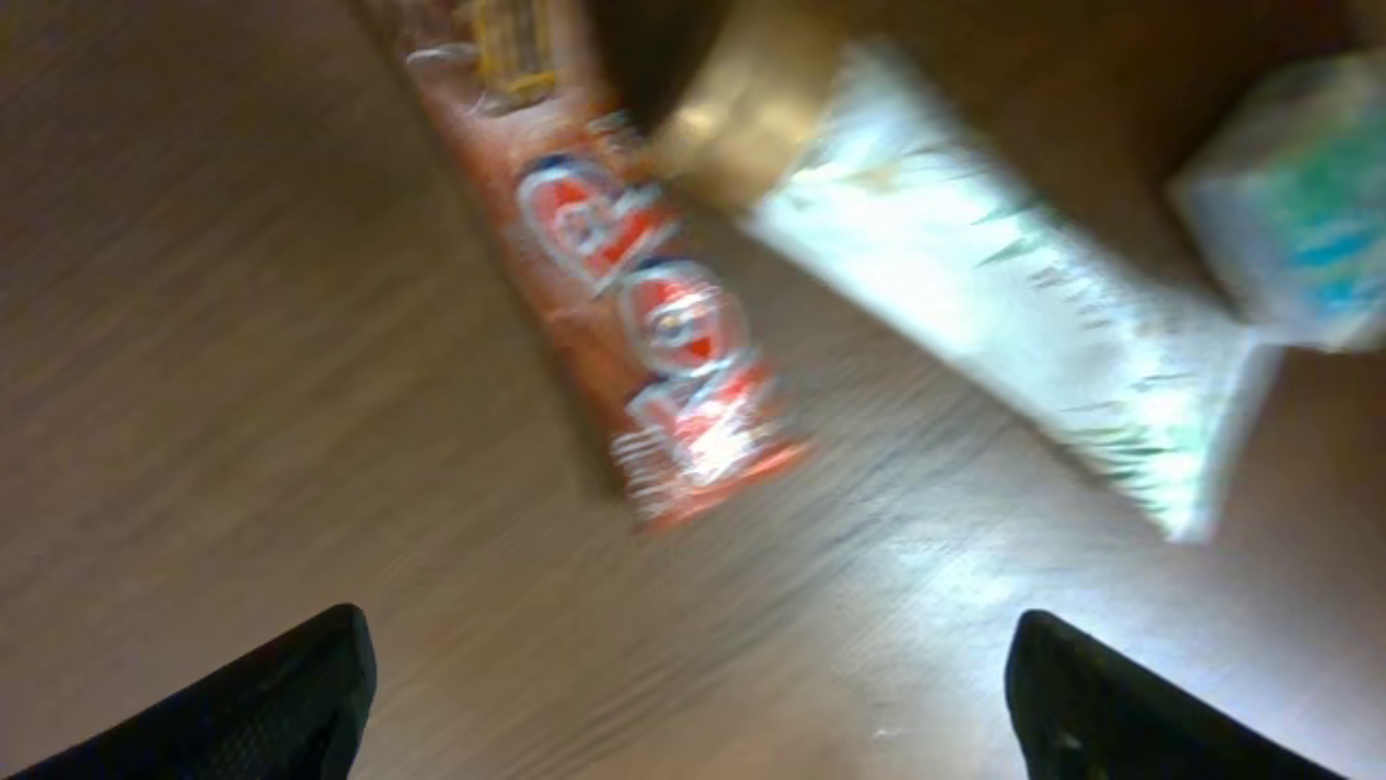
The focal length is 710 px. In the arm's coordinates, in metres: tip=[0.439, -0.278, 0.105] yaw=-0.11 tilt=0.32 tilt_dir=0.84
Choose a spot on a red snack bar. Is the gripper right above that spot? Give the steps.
Red snack bar: pixel (648, 326)
Where the gripper would land: (618, 451)
Offset right in the image ≈ 0.007 m
Offset up in the image ≈ 0.035 m
Image right, in the arm's axes = (cos(yaw), sin(yaw)) = (cos(-0.11), sin(-0.11)) = (0.994, -0.110)
Image up, in the arm's axes = (-sin(yaw), cos(yaw)) = (0.110, 0.994)
Move = offset right · image right + offset up · image up = 0.007 · (0.994, -0.110) + 0.035 · (0.110, 0.994) = (0.011, 0.034) m
Goal = tip + move = (0.439, -0.278) + (0.011, 0.034) = (0.450, -0.244) m
Distance to move = √(0.011² + 0.034²) = 0.036 m
Lined up (within 0.02 m)? 0.036 ≥ 0.02, so no
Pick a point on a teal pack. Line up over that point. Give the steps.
Teal pack: pixel (1300, 196)
Where the gripper would land: (618, 451)
Offset right in the image ≈ 0.199 m
Offset up in the image ≈ 0.072 m
Image right, in the arm's axes = (cos(yaw), sin(yaw)) = (cos(-0.11), sin(-0.11)) = (0.994, -0.110)
Image up, in the arm's axes = (-sin(yaw), cos(yaw)) = (0.110, 0.994)
Move = offset right · image right + offset up · image up = 0.199 · (0.994, -0.110) + 0.072 · (0.110, 0.994) = (0.206, 0.050) m
Goal = tip + move = (0.439, -0.278) + (0.206, 0.050) = (0.645, -0.228) m
Distance to move = √(0.206² + 0.050²) = 0.212 m
Lined up before the move (within 0.02 m)? 0.212 ≥ 0.02, so no
